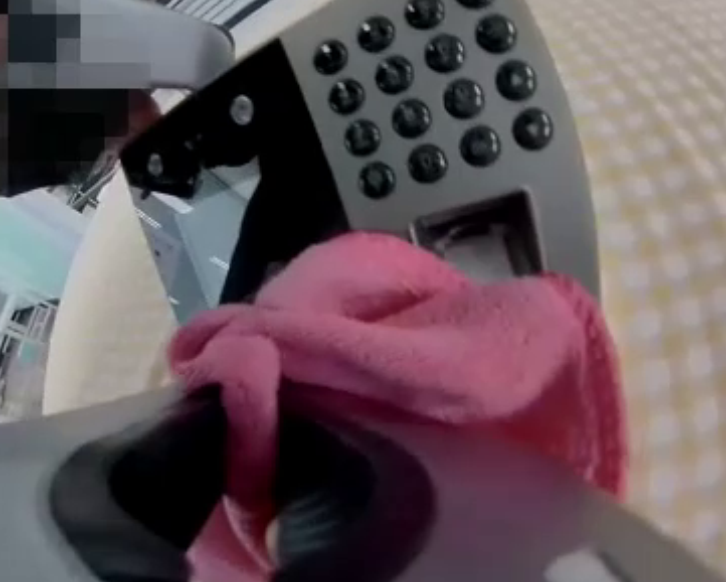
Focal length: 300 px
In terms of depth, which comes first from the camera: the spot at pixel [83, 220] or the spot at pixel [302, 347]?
spot at pixel [302, 347]
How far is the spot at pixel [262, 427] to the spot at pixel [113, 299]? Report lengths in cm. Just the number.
31.7
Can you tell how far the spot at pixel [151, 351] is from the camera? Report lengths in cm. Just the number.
21.1
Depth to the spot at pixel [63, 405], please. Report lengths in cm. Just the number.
23.4
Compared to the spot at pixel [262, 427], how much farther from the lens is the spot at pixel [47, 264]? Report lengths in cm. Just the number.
115.0
